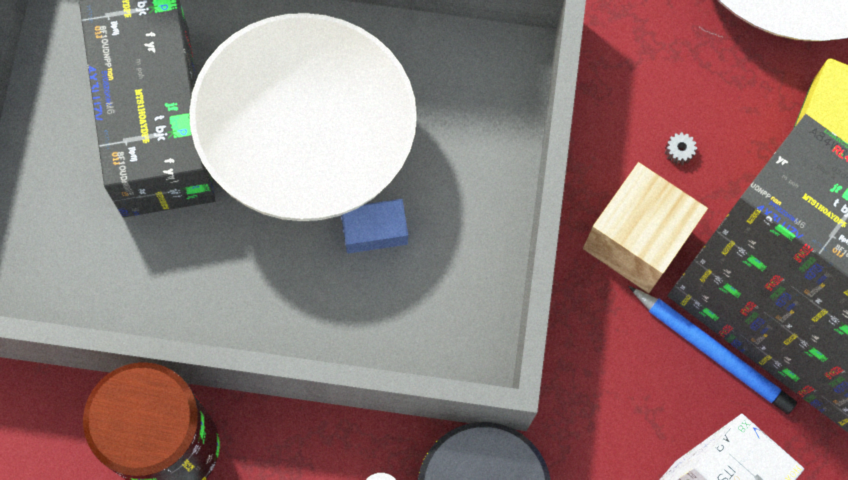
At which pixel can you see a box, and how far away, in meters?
(144, 104), 0.960 meters

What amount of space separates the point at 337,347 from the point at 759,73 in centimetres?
35.7

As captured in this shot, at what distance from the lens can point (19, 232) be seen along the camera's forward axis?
100.7cm

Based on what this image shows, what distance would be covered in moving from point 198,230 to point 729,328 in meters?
0.361

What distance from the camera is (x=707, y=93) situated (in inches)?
41.30

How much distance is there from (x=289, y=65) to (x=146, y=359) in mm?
225

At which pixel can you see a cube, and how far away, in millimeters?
[643, 227], 964 millimeters

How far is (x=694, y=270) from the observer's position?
0.931 m

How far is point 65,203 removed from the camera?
1.014 metres

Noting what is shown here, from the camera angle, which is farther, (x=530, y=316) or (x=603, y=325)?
(x=603, y=325)

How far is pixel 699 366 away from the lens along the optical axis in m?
0.995

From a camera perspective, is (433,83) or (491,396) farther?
(433,83)

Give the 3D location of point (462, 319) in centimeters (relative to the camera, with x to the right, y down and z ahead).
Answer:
(2.6, 5.3, 99.7)

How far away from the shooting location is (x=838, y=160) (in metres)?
0.802

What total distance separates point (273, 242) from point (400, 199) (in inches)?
3.64

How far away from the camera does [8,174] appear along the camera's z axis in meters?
1.019

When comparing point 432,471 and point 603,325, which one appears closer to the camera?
point 432,471

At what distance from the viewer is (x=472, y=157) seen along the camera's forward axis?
102.9 cm

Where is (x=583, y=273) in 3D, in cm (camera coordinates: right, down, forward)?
(10.9, 2.3, 101.1)
